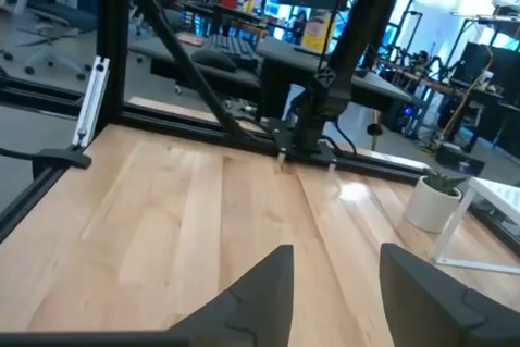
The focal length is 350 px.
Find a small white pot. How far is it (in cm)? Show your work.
Location: (432, 206)
Edge pixels: (422, 229), (438, 191)
Span in pixels = sqrt((438 - 422)**2 + (229 - 191)**2) = 41 px
Physical span ~ 7.2 cm
Distance = focal length * physical span / span in pixels = 350 * 7.2 / 41 = 61.5 cm
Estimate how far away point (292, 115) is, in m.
0.845
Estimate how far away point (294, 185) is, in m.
0.612
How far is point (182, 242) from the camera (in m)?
0.395
